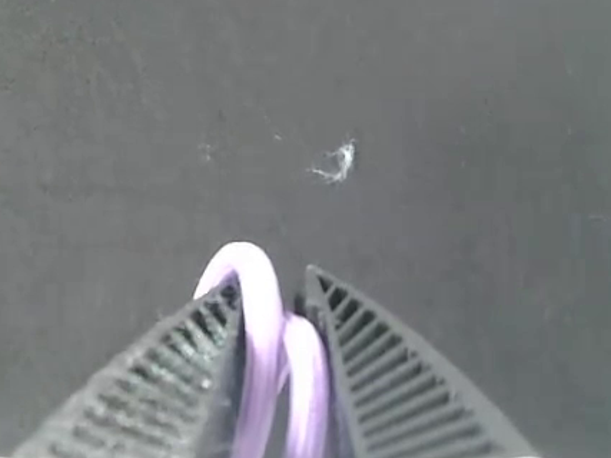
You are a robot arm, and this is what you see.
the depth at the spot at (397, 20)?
~26.0 centimeters
